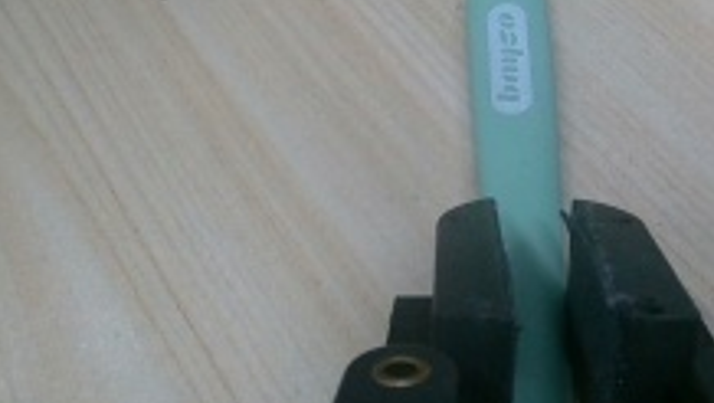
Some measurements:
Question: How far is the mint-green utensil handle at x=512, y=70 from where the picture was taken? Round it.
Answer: 12 centimeters

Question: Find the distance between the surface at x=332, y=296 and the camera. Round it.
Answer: 12 centimeters

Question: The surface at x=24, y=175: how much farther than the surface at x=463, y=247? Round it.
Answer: 6 centimeters

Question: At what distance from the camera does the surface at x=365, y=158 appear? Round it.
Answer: 13 centimeters

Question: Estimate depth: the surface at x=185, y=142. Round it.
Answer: 14 centimeters

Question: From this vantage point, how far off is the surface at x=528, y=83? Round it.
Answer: 12 centimeters

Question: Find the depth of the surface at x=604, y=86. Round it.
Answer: 13 centimeters

